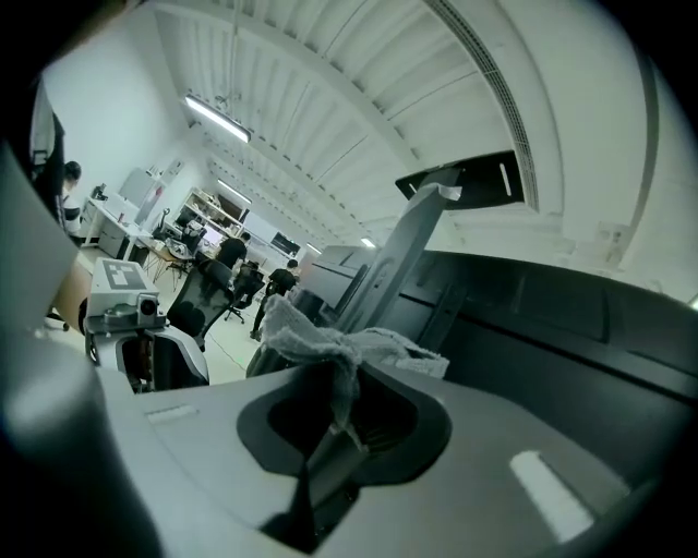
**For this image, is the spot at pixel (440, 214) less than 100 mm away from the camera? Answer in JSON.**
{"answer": false}

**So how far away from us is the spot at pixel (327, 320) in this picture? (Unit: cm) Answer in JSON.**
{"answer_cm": 27.3}

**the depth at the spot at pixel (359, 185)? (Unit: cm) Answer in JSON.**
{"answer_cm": 205.1}

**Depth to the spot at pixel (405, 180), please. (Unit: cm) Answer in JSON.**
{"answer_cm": 34.0}

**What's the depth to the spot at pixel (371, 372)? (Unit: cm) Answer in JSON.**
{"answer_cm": 7.9}

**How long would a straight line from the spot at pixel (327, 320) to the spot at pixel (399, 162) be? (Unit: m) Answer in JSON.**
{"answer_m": 1.492}

